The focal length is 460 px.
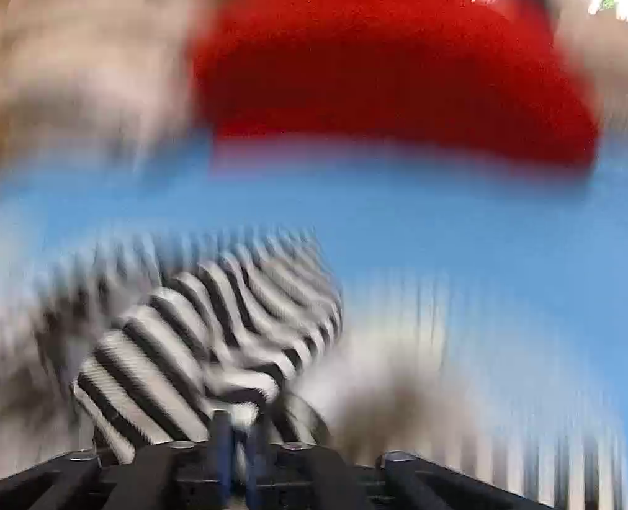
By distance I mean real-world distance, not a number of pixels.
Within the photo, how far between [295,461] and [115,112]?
751 millimetres

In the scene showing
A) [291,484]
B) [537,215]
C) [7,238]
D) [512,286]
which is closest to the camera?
[291,484]

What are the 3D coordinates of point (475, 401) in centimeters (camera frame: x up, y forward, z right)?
(-9.4, 28.7, 11.0)

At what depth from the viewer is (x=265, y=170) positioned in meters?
0.728

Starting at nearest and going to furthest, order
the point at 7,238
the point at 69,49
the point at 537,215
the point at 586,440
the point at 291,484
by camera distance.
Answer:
the point at 291,484 < the point at 586,440 < the point at 537,215 < the point at 7,238 < the point at 69,49

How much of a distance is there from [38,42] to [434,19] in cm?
77.8

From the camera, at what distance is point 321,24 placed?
22.14 inches

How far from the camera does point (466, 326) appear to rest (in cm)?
35.9

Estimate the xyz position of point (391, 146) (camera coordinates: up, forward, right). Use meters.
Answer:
(0.154, 0.641, 0.111)

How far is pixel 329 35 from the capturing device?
22.17 inches

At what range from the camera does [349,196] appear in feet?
1.984

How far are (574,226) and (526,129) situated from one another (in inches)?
5.60

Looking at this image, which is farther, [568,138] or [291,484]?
[568,138]

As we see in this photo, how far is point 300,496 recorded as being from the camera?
0.085 meters

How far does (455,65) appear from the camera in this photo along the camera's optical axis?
53.4 cm

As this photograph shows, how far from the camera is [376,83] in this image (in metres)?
0.586

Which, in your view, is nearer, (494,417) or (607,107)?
(494,417)

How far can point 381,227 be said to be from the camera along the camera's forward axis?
518 mm

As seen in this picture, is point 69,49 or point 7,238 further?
point 69,49

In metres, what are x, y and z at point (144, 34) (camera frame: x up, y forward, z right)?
(0.403, 0.724, -0.281)

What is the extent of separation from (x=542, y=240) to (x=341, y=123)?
0.318m

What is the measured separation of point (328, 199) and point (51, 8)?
2.355ft

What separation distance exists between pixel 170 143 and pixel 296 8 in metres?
0.306
